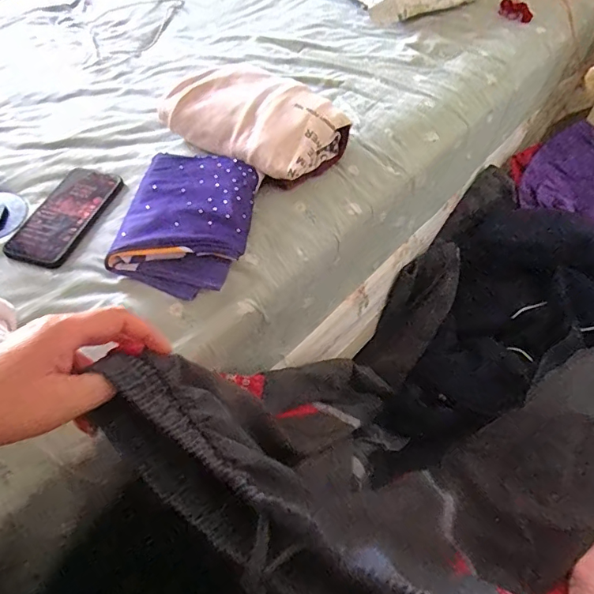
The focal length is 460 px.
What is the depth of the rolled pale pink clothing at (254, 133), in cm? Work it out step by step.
Edges: (177, 84), (341, 156)
Real size parallel to the image plane ≈ 25.5 cm
Size in pixels = √((341 − 177)² + (156 − 84)²) = 179 px
Distance = focal length × real size / size in pixels = 460 × 25.5 / 179 = 65.5 cm
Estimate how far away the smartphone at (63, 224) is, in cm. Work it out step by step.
Edges: (106, 173), (25, 263)
Real size parallel to the image plane ≈ 15.5 cm
Size in pixels = √((106 − 25)² + (263 − 173)²) = 121 px
Distance = focal length × real size / size in pixels = 460 × 15.5 / 121 = 58.9 cm
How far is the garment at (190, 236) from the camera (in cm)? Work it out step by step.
Edges: (225, 156), (170, 295)
Real size parallel to the image plane ≈ 18.7 cm
Size in pixels = √((225 − 170)² + (295 − 156)²) = 149 px
Distance = focal length × real size / size in pixels = 460 × 18.7 / 149 = 57.7 cm
